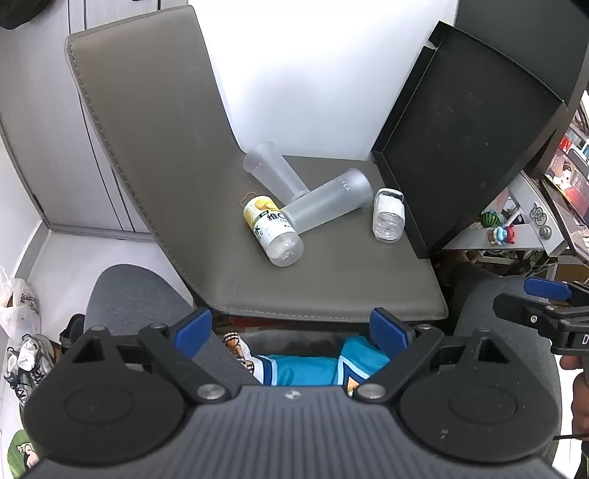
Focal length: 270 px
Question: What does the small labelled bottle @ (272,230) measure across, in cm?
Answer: about 5.9 centimeters

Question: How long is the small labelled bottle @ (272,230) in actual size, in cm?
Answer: about 13.6 centimeters

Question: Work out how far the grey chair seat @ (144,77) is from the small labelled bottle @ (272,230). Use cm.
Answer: about 29.9 centimeters

